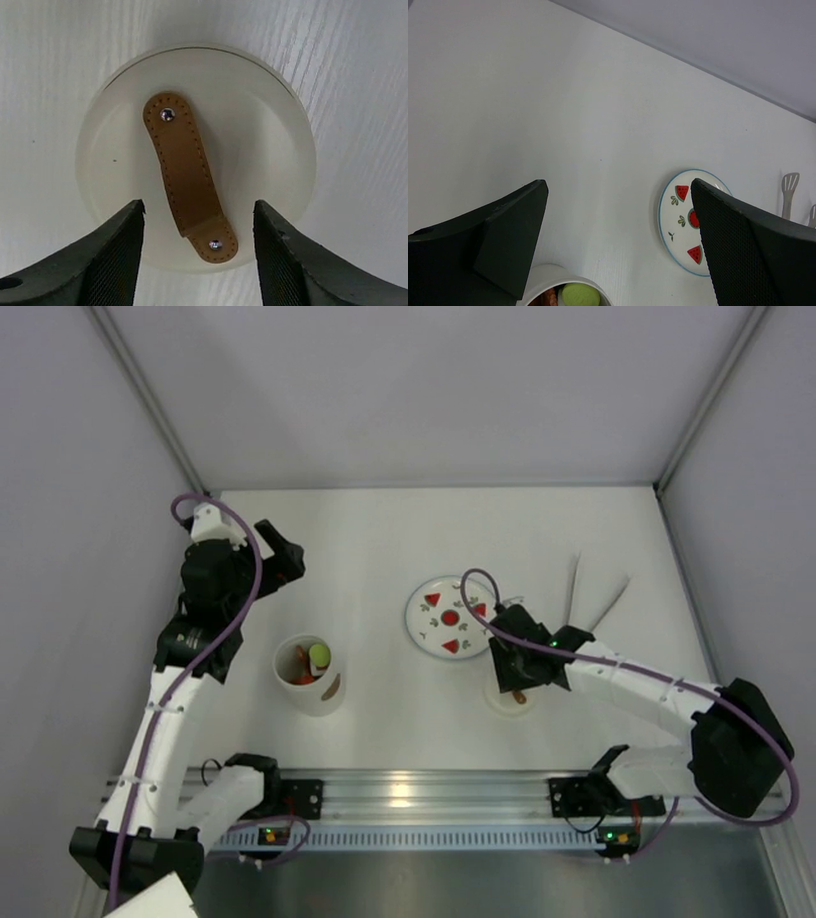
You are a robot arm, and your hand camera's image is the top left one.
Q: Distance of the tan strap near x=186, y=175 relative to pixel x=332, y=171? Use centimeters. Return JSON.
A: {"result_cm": 8.1}
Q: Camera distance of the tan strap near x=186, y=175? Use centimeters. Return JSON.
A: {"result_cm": 15.2}
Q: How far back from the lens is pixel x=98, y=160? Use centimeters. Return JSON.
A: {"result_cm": 16.5}
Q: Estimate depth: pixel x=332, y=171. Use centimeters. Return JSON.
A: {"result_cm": 19.3}
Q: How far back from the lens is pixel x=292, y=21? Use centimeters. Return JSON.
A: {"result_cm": 16.6}
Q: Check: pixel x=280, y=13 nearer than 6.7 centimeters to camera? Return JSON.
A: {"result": false}
